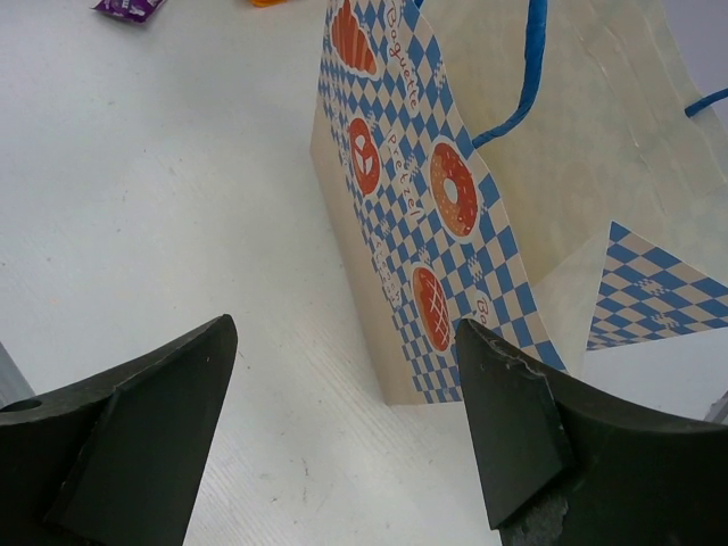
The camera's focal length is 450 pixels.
Query: What's farther from the viewpoint: point (598, 363) or point (578, 185)? Tell me briefly.
Result: Point (598, 363) is further.
Query: What's farther from the viewpoint: point (126, 324) or point (524, 433)? Tell me briefly.
Result: Point (126, 324) is further.
Query: What's farther from the viewpoint: point (534, 192) or point (703, 208)? Tell me briefly.
Result: Point (534, 192) is further.
